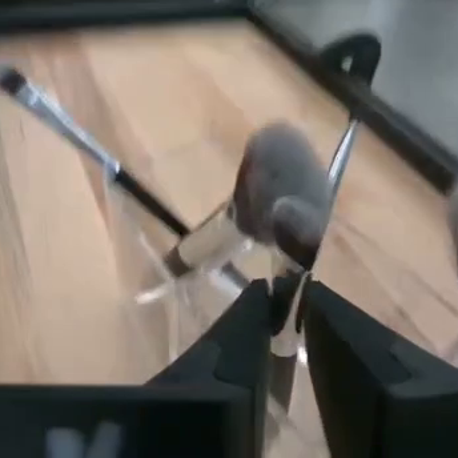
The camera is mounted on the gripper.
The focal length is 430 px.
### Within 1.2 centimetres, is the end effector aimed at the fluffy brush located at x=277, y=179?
No

